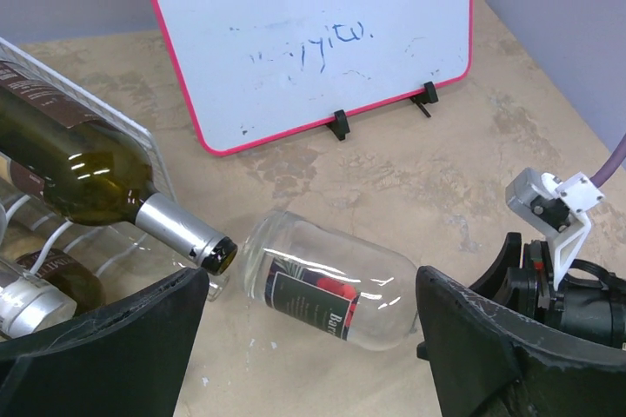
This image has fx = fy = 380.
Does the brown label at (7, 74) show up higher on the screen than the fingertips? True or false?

true

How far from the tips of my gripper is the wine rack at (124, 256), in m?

0.313

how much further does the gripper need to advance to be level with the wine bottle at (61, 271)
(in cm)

8.9

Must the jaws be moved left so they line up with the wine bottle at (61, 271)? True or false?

true

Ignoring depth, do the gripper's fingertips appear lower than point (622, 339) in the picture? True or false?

false

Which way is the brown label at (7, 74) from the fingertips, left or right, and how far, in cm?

left: 21.1

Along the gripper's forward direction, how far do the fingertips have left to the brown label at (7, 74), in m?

0.158

